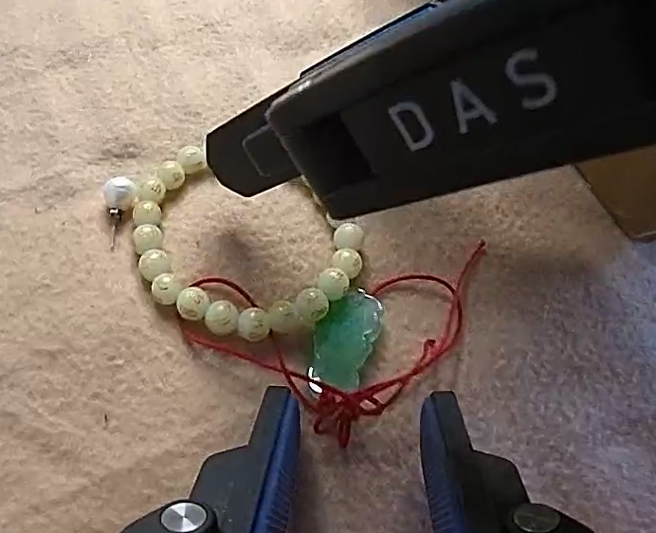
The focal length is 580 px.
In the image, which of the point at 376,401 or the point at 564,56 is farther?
the point at 376,401

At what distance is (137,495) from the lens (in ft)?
0.370

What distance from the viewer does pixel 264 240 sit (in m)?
0.149

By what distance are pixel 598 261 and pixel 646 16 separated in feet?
0.475

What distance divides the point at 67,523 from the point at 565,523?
97mm

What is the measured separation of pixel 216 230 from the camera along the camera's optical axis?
0.147 meters

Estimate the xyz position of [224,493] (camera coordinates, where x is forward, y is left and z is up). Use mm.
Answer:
(86, 17, -36)

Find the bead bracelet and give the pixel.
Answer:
(248, 268)

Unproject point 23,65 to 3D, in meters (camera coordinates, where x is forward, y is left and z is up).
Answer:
(0.160, 0.098, 0.063)

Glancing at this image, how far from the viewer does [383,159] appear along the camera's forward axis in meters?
0.058

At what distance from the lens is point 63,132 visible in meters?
0.152

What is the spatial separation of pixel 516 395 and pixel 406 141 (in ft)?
0.347

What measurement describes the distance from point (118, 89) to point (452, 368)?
0.125m

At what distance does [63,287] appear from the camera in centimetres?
13.1

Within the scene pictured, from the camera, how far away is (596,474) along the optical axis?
136 mm

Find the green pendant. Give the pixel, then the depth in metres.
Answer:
[348, 349], 0.137 metres

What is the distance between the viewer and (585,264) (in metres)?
0.167

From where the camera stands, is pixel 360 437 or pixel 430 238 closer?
pixel 360 437

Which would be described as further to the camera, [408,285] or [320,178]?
[408,285]
